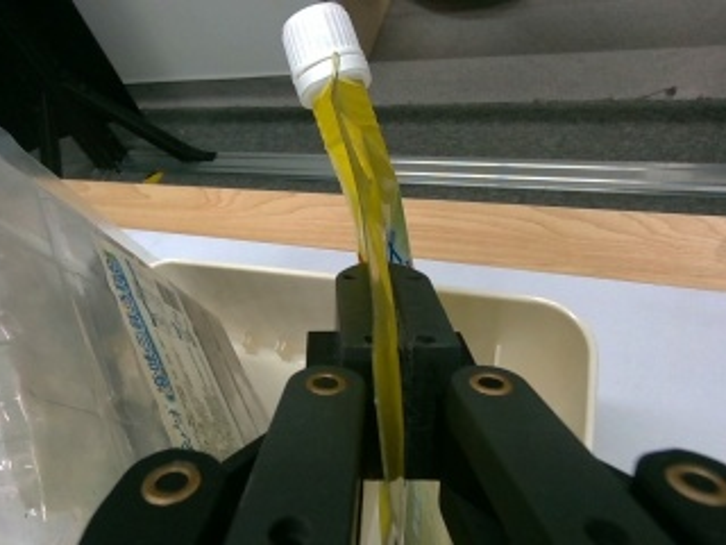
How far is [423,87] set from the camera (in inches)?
55.09

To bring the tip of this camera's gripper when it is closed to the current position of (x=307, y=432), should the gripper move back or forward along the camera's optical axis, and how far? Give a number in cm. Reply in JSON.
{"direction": "back", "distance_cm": 5.1}

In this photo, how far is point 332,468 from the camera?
2.19 inches

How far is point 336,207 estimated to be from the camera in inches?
16.35

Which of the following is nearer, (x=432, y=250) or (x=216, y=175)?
(x=432, y=250)

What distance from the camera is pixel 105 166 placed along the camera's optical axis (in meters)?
1.52

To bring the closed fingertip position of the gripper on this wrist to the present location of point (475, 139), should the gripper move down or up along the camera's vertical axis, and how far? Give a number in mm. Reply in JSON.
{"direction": "up", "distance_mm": 339}

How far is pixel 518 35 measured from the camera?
1.44m

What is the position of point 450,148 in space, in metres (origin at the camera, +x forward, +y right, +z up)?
(1.255, 0.218, 0.312)

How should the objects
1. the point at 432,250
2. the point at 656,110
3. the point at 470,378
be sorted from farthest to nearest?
1. the point at 656,110
2. the point at 432,250
3. the point at 470,378

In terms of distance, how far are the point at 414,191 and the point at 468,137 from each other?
0.705ft

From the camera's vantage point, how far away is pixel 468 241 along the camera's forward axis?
37.0cm

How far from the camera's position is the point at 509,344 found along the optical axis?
235 mm

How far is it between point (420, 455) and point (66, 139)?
1.85 meters

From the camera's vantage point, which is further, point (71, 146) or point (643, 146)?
point (71, 146)

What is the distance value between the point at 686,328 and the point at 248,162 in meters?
1.28

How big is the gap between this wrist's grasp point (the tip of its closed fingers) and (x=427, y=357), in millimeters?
36

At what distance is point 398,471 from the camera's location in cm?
7.9

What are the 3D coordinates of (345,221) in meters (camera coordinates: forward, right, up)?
(0.405, -0.014, 0.042)

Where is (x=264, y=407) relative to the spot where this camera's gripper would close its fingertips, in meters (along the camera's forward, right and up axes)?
(0.187, -0.063, -0.077)

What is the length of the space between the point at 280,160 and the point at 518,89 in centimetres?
66.5

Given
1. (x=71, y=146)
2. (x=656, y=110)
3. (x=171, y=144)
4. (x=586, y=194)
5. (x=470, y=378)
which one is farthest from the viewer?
(x=71, y=146)

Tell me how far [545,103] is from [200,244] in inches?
44.43

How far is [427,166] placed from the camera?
122.1cm

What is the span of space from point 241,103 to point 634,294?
4.759 feet

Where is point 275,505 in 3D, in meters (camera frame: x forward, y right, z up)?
(0.050, -0.009, -0.024)

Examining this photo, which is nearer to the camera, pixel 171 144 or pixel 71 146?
pixel 171 144
